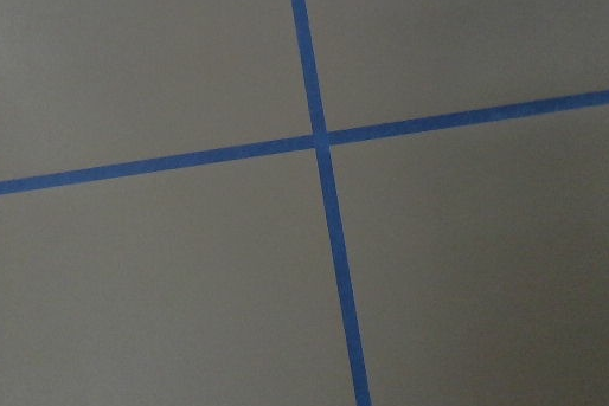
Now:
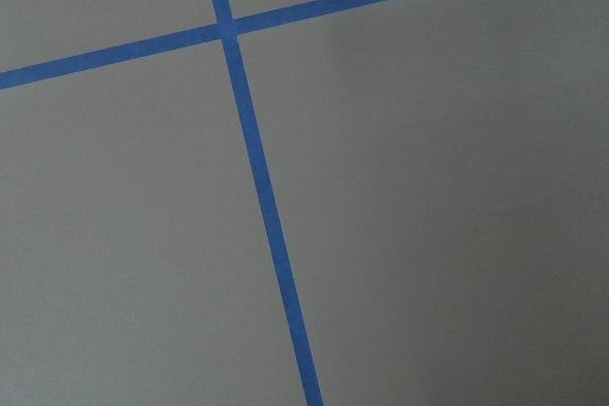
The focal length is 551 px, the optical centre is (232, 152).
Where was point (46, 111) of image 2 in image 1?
[161, 197]
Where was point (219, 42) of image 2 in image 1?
[313, 150]
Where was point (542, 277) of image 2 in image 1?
[605, 397]
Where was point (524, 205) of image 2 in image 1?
[591, 325]
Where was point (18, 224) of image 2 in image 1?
[129, 290]
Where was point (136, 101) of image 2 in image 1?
[237, 195]
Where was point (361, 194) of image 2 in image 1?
[433, 298]
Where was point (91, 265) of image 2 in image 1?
[186, 333]
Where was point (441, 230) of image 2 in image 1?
[507, 340]
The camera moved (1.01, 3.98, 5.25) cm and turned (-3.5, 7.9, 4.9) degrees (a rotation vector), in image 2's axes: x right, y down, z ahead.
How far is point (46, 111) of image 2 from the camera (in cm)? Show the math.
In image 1: (161, 197)
Lens distortion: small
Without the rotation = (161, 197) rotated by (3.5, -7.9, -4.9) degrees = (85, 173)
Parallax in y = 173 − 111 = 62 px
Pixels from centre = 173 − 152 = 21 px
Depth = (focal length × move down − pixels from centre × move ahead) / parallax = (551 × 3.98 − 21 × 5.25) / 62 = (2192.98 − 110.25) / 62 = 2082.73 / 62 = 33.6 cm
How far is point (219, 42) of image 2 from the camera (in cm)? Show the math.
In image 1: (313, 150)
Lens distortion: small
Without the rotation = (313, 150) rotated by (3.5, -7.9, -4.9) degrees = (235, 113)
Parallax in y = 113 − 42 = 71 px
Pixels from centre = 113 − 152 = -39 px
Depth = (focal length × move down − pixels from centre × move ahead) / parallax = (551 × 3.98 − (-39) × 5.25) / 71 = (2192.98 − (-204.75)) / 71 = 2397.73 / 71 = 33.8 cm
